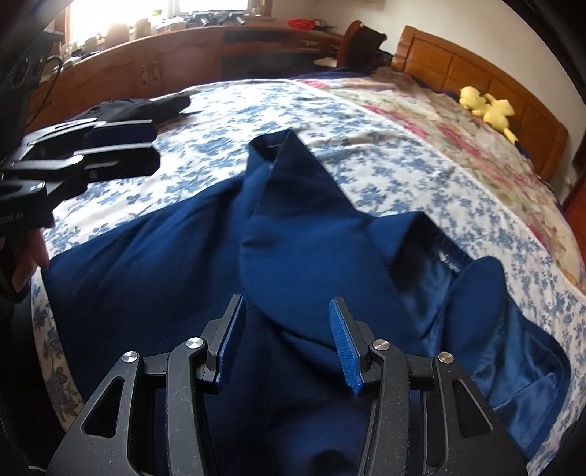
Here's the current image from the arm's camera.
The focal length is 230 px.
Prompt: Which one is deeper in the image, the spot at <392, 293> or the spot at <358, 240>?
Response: The spot at <358, 240> is further away.

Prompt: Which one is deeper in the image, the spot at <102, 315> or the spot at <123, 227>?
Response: The spot at <123, 227> is further away.

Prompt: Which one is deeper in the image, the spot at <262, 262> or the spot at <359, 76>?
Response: The spot at <359, 76> is further away.

